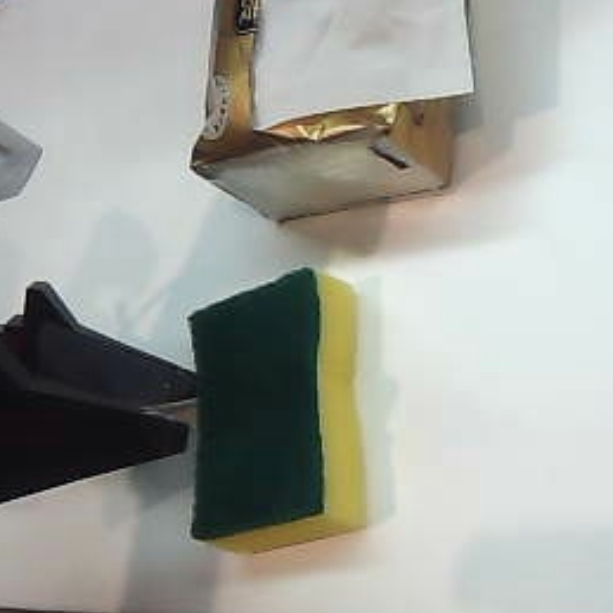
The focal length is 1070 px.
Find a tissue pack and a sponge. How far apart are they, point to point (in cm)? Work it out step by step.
Tissue pack: at (377, 152), depth ≈ 40.6 cm
Sponge: at (278, 441), depth ≈ 42.3 cm
Gap across the image ≈ 11.6 cm
Depth gap = 42.3 - 40.6 = 1.7 cm
Straight-line distance = √(gap across the image² + depth gap²) = √(11.6² + 1.7²) = 11.7 cm
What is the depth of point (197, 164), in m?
0.440
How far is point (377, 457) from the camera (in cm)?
43.1
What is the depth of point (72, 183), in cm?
58.9
